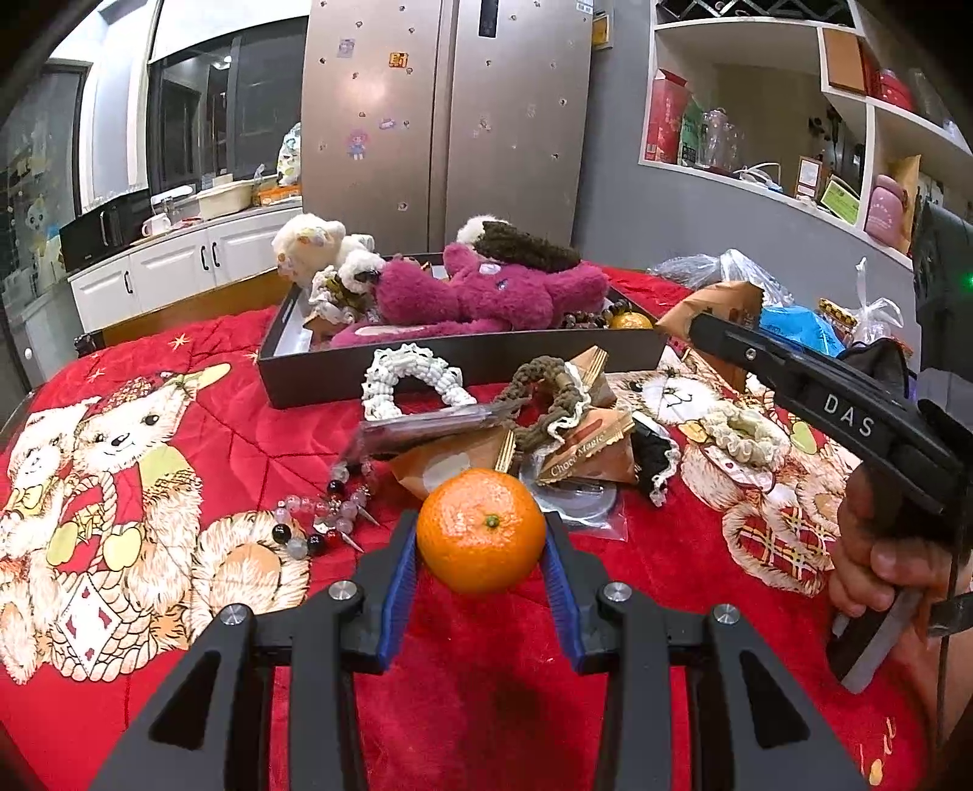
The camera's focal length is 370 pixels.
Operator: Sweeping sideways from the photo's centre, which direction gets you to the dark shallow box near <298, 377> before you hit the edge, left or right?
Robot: left
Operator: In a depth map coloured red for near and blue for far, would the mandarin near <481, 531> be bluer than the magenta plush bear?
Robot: no
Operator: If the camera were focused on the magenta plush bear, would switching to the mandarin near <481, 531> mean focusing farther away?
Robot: no
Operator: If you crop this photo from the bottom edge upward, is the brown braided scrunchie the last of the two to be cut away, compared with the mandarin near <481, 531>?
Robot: yes
